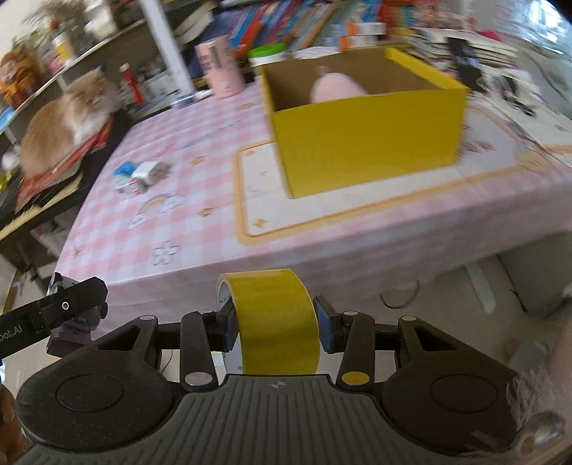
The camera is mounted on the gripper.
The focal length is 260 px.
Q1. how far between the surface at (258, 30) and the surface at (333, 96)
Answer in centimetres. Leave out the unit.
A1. 48.8

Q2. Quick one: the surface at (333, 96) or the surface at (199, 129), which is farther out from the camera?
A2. surface at (199, 129)

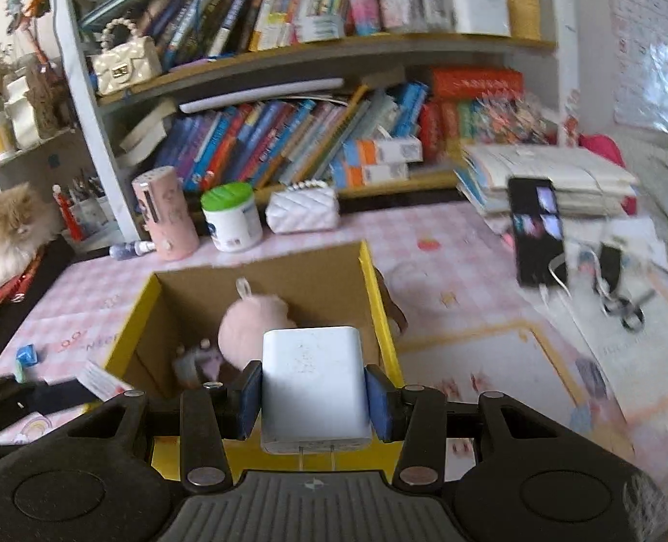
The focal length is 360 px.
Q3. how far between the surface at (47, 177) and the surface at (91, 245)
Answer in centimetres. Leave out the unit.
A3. 34.6

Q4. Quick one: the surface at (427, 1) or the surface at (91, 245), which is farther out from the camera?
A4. surface at (91, 245)

